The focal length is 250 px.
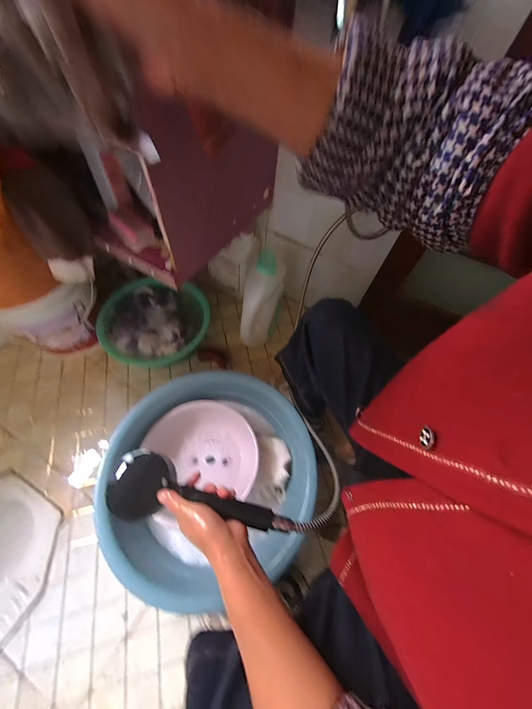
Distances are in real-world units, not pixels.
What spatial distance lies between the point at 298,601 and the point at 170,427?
1.700ft

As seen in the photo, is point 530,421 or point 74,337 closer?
point 530,421

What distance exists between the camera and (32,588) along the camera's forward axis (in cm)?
62.1

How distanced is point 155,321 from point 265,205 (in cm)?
53.7

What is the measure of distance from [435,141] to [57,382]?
1.114 m

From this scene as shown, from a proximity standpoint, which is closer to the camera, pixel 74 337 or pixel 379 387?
pixel 379 387

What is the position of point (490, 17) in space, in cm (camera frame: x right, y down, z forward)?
(50.3, -75.7, 56.6)

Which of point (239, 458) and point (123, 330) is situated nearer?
point (239, 458)

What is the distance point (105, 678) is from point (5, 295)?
857 mm

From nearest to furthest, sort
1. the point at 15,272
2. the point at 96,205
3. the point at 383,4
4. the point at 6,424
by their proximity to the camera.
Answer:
1. the point at 383,4
2. the point at 15,272
3. the point at 96,205
4. the point at 6,424

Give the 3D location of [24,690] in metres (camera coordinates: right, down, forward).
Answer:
(-0.518, 0.720, 0.540)

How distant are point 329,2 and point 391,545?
0.740 meters

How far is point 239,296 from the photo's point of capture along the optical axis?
1.050 metres

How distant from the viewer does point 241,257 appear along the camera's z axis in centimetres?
88.9

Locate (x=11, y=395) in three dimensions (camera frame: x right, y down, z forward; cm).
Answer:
(-84.9, 13.6, 84.3)

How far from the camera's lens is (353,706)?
21.0 centimetres

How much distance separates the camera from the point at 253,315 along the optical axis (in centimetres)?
81.8

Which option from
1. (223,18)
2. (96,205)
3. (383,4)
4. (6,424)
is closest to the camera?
(223,18)

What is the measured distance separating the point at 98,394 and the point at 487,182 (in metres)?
1.029

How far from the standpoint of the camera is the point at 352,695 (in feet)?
0.716

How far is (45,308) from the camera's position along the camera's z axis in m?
0.738

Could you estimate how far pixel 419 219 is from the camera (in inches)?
8.97

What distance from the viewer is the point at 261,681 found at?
0.225 metres
